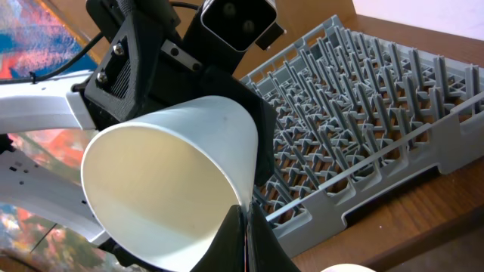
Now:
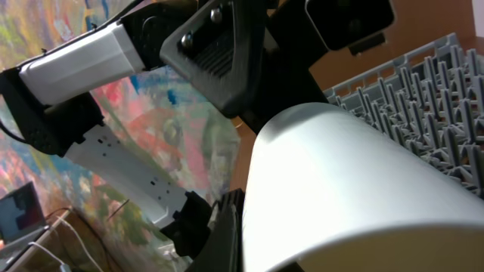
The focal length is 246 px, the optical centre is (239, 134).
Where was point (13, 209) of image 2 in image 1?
out of view
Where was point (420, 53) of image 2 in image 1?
[314, 34]
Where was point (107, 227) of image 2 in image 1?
[51, 259]
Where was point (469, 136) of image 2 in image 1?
[352, 103]
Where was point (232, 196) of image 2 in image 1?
hidden
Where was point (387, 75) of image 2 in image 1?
[291, 57]
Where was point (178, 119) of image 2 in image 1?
hidden
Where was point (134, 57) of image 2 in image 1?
moved
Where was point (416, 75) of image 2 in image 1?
[311, 55]
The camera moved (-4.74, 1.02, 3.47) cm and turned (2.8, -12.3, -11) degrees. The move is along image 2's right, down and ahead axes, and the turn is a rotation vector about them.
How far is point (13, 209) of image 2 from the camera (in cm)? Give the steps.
Same point in image 1: out of view, so can't triangulate
Depth by eye ≈ 124.8 cm
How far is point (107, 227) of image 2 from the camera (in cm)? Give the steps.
Same point in image 1: (51, 259)
Lens distortion: small
Corrected for the turn = (51, 259) rotated by (-2.8, 12.3, 11) degrees = (103, 227)
Disparity in x = 103 − 107 = -4 px, too small to triangulate
Depth by eye ≈ 139.0 cm
